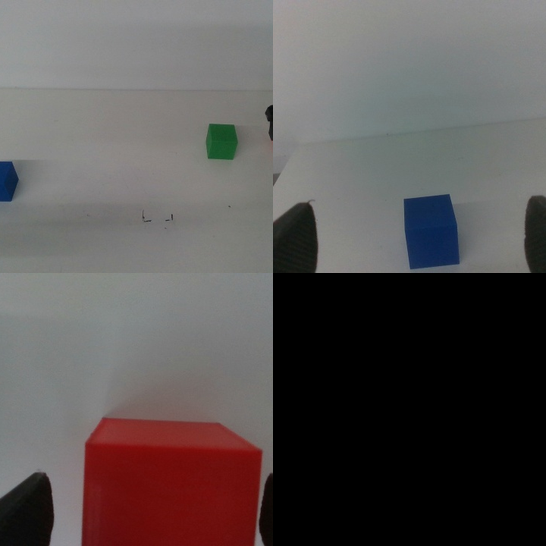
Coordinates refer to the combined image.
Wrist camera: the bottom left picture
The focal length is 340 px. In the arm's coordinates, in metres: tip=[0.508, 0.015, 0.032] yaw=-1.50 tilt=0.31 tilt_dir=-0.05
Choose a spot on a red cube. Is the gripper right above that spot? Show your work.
Red cube: at (170, 481)
Going straight down, the gripper lands at: (154, 503)
Error right in the picture: about 0.002 m
Error up in the picture: about 0.015 m
Picture right, in the arm's axes = (cos(yaw), sin(yaw)) = (cos(-1.50), sin(-1.50)) = (0.071, -0.997)
Picture up, in the arm's axes = (-sin(yaw), cos(yaw)) = (0.997, 0.071)
Move = error right * picture right + error up * picture up = 0.002 * (0.071, -0.997) + 0.015 * (0.997, 0.071) = (0.015, -0.001) m
Goal = tip + move = (0.508, 0.015) + (0.015, -0.001) = (0.523, 0.014) m
Length of the move = sqrt(0.015^2 + (-0.001)^2) = 0.015 m
Lined up (within 0.02 m)? 0.015 < 0.02, so yes
